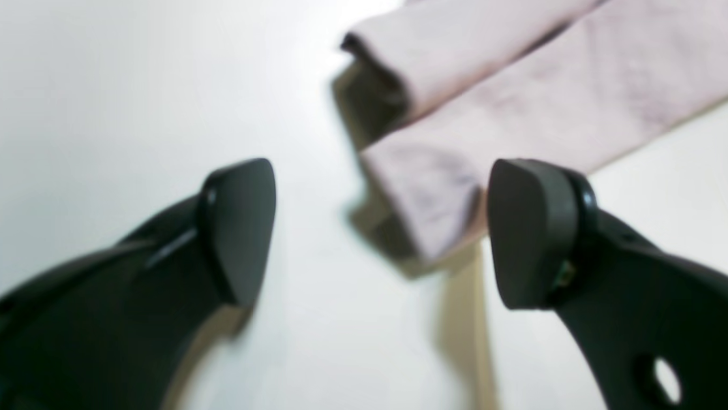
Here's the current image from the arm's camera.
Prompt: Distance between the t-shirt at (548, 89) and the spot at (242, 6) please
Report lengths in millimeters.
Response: 125 millimeters

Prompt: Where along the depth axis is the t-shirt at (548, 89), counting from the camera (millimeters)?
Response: 141 millimeters

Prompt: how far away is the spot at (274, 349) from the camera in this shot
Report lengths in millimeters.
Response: 118 millimeters

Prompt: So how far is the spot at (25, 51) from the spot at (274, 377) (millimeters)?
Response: 139 millimeters

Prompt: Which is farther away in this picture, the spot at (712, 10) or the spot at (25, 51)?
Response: the spot at (712, 10)

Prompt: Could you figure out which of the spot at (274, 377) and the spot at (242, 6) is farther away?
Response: the spot at (242, 6)

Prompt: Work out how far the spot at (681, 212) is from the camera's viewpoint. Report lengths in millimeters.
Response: 148 millimeters

